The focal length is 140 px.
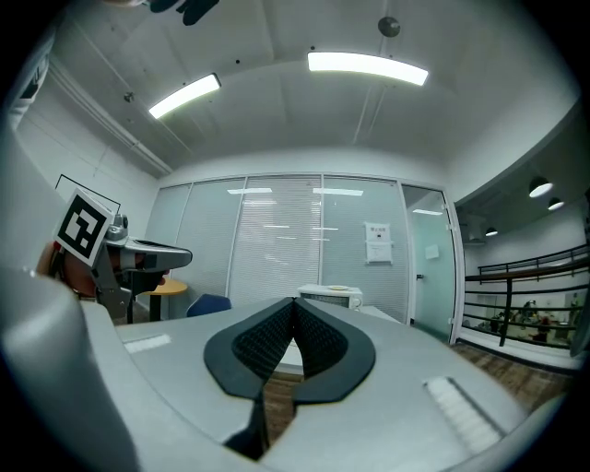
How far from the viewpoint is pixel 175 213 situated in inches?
74.01

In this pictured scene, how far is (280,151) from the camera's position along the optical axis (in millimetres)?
1893

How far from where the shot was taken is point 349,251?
1.462m

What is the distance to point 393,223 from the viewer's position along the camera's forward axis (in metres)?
1.467

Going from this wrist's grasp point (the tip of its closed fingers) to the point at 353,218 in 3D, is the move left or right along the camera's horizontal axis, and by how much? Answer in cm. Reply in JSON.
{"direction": "right", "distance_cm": 68.1}

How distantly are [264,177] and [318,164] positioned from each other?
76.7 centimetres

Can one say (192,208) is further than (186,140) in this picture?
No

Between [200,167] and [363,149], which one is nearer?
[363,149]

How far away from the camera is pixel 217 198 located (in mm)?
1831

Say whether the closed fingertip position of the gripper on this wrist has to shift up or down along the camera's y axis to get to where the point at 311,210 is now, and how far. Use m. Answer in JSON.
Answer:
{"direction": "up", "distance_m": 0.308}

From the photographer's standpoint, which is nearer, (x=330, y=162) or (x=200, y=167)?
(x=330, y=162)

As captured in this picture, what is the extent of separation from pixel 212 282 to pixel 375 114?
3.010 metres

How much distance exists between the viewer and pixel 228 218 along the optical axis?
171.8cm

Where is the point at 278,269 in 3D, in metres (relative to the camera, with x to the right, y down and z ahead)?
(-0.186, 0.415, 1.493)

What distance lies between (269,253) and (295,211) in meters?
0.574

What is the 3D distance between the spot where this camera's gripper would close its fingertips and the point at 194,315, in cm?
132.9

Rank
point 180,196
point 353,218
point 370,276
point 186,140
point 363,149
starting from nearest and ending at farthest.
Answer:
point 370,276
point 353,218
point 363,149
point 180,196
point 186,140

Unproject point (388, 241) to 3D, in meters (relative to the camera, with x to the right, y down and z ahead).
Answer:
(1.064, 0.103, 1.418)

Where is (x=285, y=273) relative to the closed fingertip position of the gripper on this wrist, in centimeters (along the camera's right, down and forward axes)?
(-10.7, 39.8, 137.0)

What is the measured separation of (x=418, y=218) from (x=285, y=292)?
6.338ft

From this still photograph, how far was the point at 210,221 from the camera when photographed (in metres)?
1.746

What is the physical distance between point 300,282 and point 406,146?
262.1cm

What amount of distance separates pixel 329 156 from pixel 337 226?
3.372 ft

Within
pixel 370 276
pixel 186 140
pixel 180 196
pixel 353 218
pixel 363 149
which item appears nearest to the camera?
pixel 370 276

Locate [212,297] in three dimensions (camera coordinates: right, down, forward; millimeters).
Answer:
(-754, 592, 1080)

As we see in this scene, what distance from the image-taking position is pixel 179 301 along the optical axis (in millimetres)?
1511

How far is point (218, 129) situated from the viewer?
2.113m
